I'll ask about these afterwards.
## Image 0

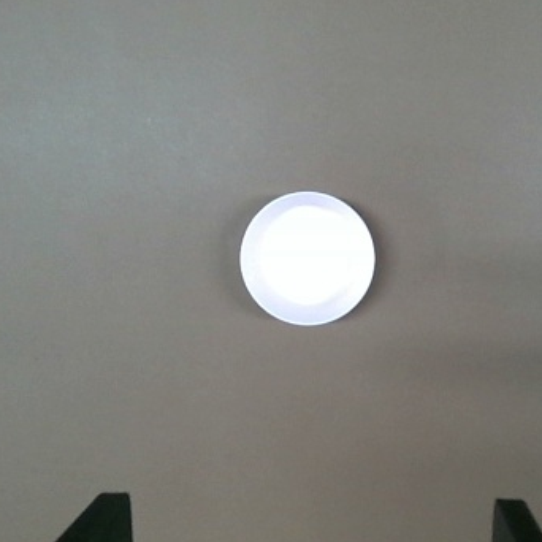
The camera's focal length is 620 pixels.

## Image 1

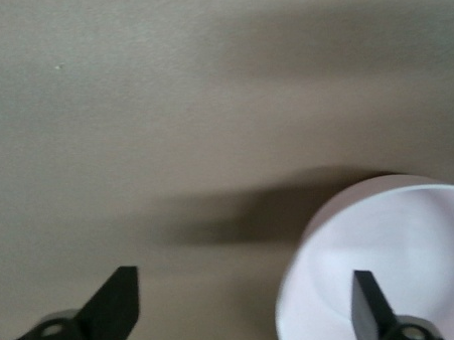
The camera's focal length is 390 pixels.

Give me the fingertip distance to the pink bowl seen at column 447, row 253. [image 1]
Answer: 10.6 centimeters away.
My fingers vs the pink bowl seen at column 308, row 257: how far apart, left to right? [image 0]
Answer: Something like 3.2 centimeters to the left.
